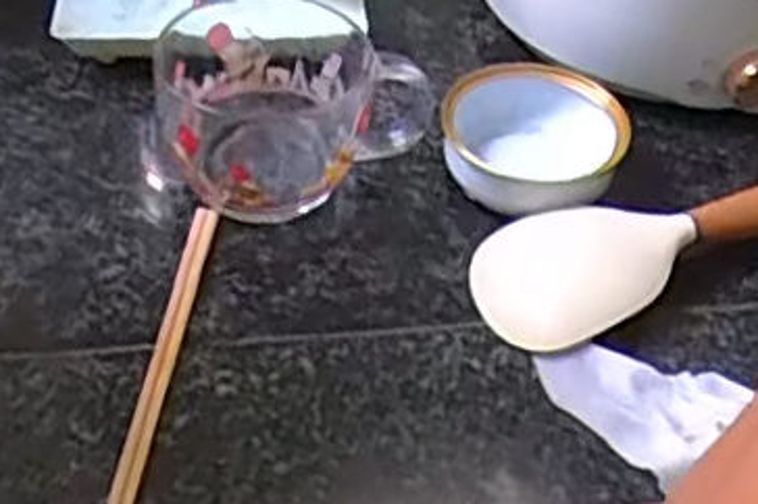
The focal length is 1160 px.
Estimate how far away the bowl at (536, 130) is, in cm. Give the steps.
Edge pixels: (441, 136), (632, 136)
Real span ≈ 10.4 cm
Apparent span = 632 - 441 = 191 px
Depth = focal length * real span / apparent span = 1160 * 10.4 / 191 = 63.2 cm
